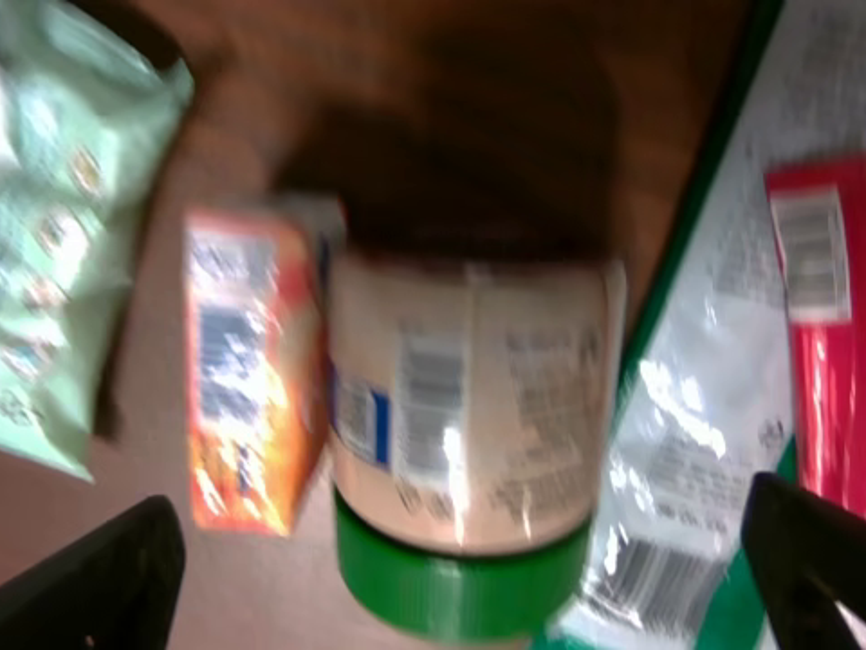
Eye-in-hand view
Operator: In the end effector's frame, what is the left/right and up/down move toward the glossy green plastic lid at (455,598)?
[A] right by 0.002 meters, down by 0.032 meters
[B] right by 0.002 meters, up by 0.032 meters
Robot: A
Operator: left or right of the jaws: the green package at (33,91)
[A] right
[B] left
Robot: B
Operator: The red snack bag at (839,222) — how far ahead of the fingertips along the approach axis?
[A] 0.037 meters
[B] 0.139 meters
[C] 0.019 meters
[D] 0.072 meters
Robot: D
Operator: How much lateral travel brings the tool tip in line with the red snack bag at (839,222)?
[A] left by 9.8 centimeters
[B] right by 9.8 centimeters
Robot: B
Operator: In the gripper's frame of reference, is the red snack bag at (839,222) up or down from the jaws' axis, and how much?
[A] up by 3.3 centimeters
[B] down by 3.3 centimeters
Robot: A
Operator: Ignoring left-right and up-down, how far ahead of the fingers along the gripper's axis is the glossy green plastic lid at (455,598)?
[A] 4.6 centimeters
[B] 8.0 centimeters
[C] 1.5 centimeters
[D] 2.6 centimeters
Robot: C
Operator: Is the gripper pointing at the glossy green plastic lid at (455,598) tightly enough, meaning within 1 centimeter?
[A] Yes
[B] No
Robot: B
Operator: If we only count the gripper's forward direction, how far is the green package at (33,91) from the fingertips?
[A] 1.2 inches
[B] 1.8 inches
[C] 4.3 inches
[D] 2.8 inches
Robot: D
